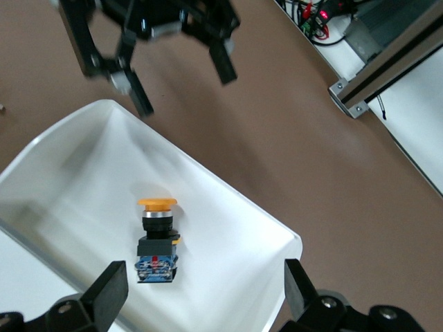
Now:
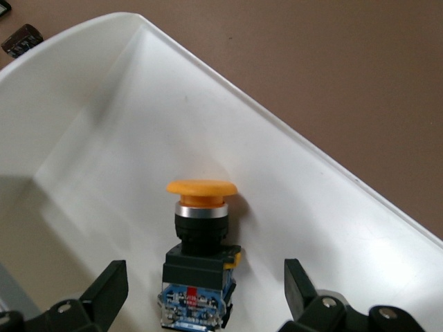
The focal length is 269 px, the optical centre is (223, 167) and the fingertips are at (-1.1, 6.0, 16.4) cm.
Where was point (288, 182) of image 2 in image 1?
[205, 196]
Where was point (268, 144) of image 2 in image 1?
[193, 176]
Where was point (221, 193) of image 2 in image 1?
[169, 203]
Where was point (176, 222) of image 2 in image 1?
[143, 221]
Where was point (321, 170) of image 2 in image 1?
[222, 189]
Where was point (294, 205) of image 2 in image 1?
[209, 208]
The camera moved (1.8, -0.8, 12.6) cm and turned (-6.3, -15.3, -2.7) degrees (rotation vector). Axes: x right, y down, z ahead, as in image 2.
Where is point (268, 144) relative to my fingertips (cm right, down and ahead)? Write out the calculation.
In image 1: (193, 176)
Lens distortion: small
Without the rotation = (193, 176) rotated by (6.3, 15.3, 2.7) degrees = (266, 146)
Parallax in x = 266 - 268 = -2 px, too small to triangulate
Depth ≈ 15.7 cm
Right of the camera = (x - centre x) * depth / focal length = (268 - 223) * 15.7 / 269 = 2.6 cm
Down from the camera = (y - centre y) * depth / focal length = (144 - 167) * 15.7 / 269 = -1.3 cm
From the fingertips = (right, down, depth) - fingertips = (2.6, -1.3, 15.7) - (-1.1, 6.0, 16.4) = (3.7, -7.3, -0.7) cm
Between the fingers? no
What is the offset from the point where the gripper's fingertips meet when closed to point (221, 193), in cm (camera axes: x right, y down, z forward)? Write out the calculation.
In image 1: (169, 203)
Lens distortion: small, but the point shifts too little to triangulate reliably
Depth ≈ 14.7 cm
Right of the camera = (x - centre x) * depth / focal length = (221 - 223) * 14.7 / 269 = -0.1 cm
Down from the camera = (y - centre y) * depth / focal length = (193 - 167) * 14.7 / 269 = 1.4 cm
From the fingertips = (right, down, depth) - fingertips = (-0.1, 1.4, 14.7) - (-1.1, 6.0, 16.4) = (1.0, -4.6, -1.7) cm
Between the fingers? no
